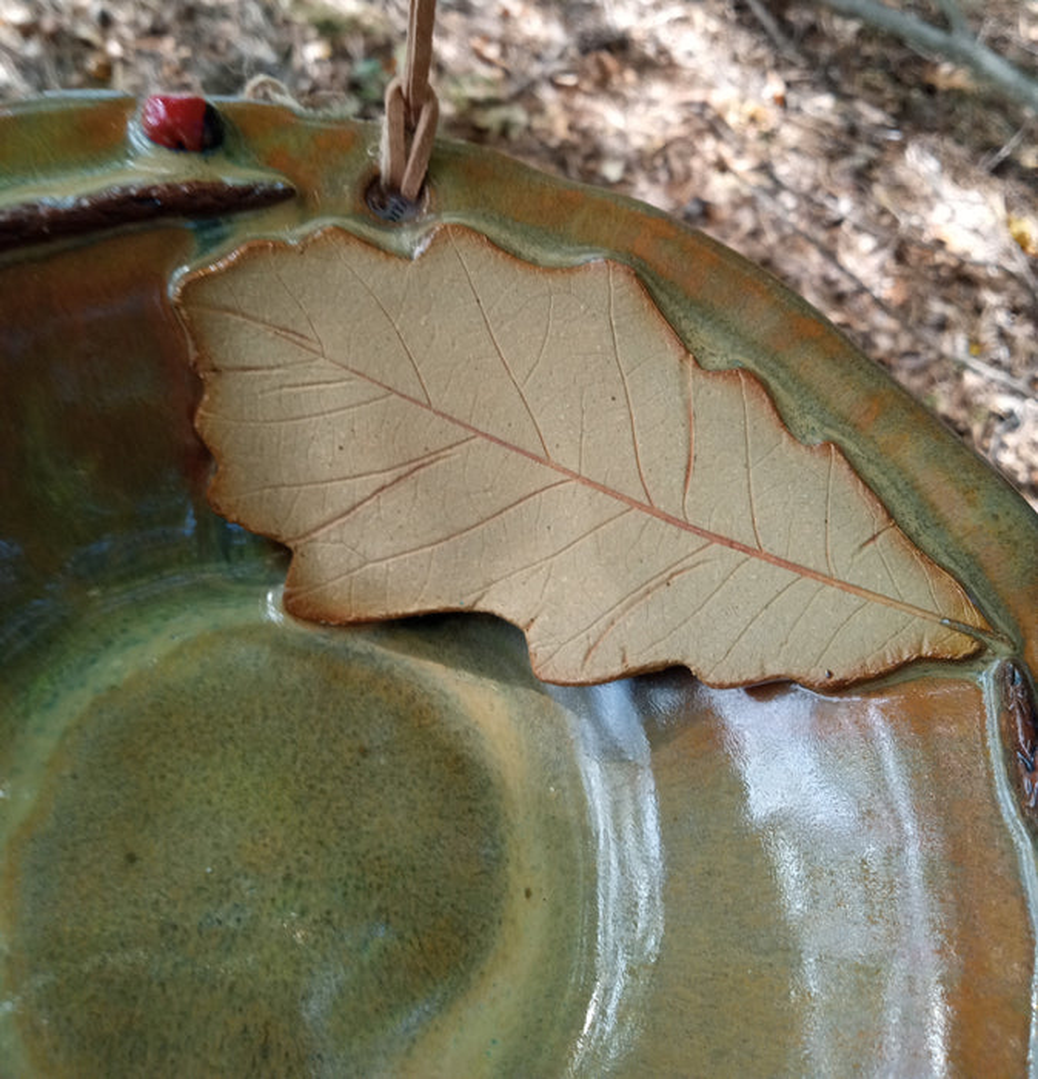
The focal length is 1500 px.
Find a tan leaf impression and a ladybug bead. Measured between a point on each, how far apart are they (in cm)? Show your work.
Tan leaf impression: pixel (544, 467), depth: about 20.6 cm
Ladybug bead: pixel (182, 122), depth: about 18.7 cm
Difference across the image: about 6.2 cm
Depth difference = 20.6 - 18.7 = 1.9 cm
Total distance = sqrt(difference across the image^2 + depth difference^2) = sqrt(6.2^2 + 1.9^2) = 6.5 cm
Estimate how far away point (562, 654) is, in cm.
21.2
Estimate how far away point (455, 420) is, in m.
0.20
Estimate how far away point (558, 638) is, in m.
0.21
